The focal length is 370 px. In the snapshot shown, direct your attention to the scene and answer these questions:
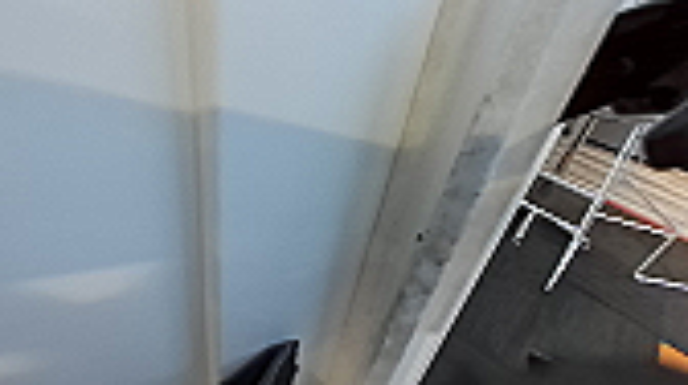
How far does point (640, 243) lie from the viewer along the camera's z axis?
6.774 ft

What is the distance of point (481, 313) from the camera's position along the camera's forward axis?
1.477m

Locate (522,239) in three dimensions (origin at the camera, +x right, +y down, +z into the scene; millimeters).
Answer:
(967, 195, 1937)

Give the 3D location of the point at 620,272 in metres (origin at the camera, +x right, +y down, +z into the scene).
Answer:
(1.404, 0.348, 1.822)

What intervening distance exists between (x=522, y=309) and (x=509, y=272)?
221 mm

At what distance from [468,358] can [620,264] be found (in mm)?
1175

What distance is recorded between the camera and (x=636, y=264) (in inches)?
74.87

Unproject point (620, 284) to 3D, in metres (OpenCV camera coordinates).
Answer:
(1.343, 0.392, 1.743)

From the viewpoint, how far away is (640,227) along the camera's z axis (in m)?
2.231

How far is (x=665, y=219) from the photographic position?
2.297m

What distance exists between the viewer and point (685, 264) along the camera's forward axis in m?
1.959

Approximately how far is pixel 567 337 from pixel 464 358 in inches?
18.88

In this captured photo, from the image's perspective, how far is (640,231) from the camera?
217.7 centimetres

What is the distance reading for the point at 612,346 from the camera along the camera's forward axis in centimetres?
143.9

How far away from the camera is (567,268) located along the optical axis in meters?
1.780
